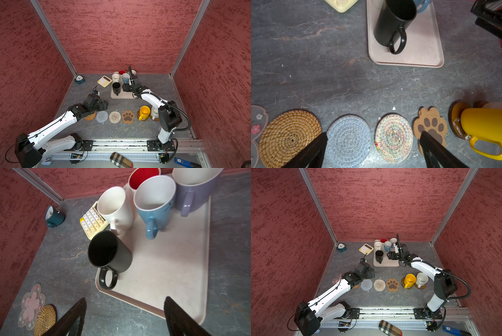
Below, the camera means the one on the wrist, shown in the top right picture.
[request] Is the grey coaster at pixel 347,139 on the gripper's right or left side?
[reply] left
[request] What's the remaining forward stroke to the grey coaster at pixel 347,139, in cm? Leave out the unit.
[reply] 7.9
